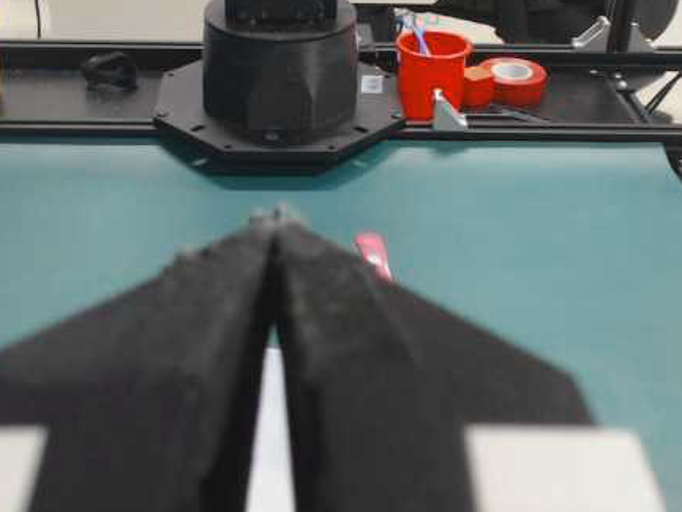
Q1. how far away is the red cup at (433, 75) from the camera in this shot
(Unit: cm) Format: JSON
A1. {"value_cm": 80.7}

Q2. how far away is point (92, 368) from the camera in this shot
(Unit: cm) Format: JSON
A2. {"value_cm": 6.9}

Q3. What's the depth to point (177, 335), in cm? Format: JSON
A3. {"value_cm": 7.6}

Q4. distance camera point (409, 2)
(Unit: cm) Format: JSON
A4. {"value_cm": 141.6}

Q5. From the camera's point of view, is point (134, 207) or point (434, 78) farther away? Format: JSON
A5. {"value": "point (434, 78)"}

Q6. How distant is point (92, 368) from the red cup at (433, 75), in cm? Format: JSON
A6. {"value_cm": 76.0}

